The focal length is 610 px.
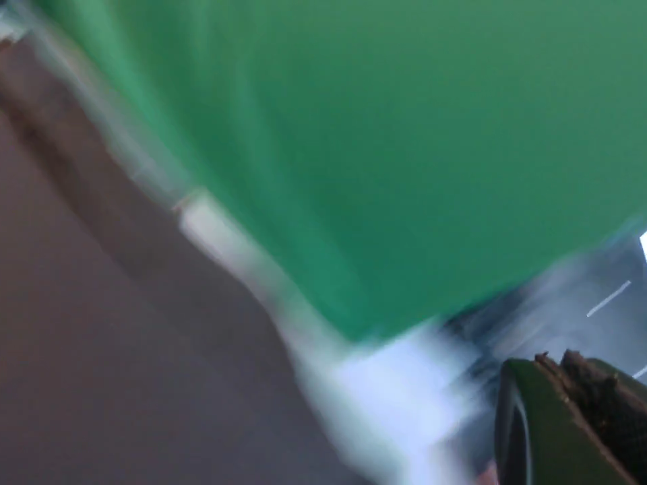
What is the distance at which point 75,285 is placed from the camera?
17.79 inches

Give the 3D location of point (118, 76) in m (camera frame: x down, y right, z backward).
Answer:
(-0.167, -0.206, -0.616)

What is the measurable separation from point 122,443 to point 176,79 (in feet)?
1.21

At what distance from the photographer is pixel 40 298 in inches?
16.42

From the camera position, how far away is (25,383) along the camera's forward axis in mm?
371

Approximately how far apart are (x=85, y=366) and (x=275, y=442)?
8.45 inches

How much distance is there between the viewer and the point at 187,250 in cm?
60.9

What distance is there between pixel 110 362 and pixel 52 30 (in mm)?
342

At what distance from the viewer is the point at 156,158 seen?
25.23 inches

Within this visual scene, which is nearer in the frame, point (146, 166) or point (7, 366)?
point (7, 366)

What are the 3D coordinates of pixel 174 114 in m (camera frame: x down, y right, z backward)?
(-0.135, -0.157, -0.641)

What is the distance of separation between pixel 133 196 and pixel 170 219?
4.8 centimetres

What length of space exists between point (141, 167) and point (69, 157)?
0.10m

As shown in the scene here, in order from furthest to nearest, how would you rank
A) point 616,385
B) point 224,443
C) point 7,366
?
point 224,443, point 7,366, point 616,385

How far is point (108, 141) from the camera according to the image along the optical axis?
23.14 inches

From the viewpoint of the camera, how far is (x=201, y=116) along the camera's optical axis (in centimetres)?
63.6

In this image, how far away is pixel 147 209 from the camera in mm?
588

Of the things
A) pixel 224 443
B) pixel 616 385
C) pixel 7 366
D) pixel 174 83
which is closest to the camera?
pixel 616 385

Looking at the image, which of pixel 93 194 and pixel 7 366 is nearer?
pixel 7 366

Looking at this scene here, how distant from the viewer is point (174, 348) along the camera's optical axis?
513mm

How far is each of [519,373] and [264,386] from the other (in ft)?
1.70

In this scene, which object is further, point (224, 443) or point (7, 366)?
point (224, 443)

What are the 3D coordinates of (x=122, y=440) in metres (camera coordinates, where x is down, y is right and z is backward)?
(0.134, -0.136, -0.410)
